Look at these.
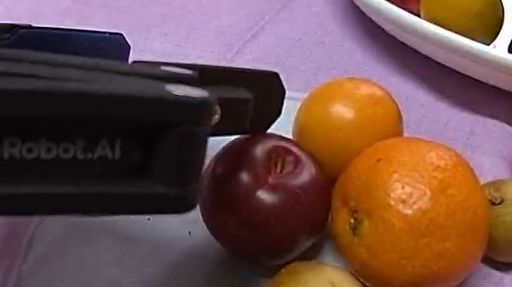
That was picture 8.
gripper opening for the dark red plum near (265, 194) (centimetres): 3.7
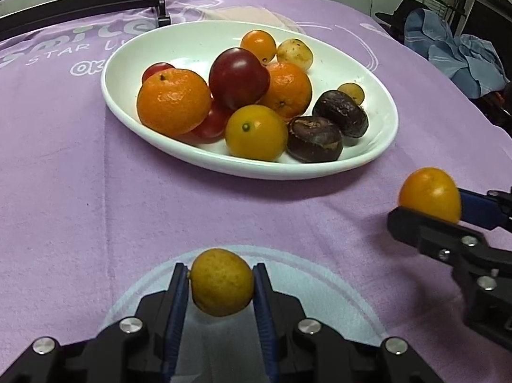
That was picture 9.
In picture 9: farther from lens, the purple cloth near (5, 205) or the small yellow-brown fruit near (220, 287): purple cloth
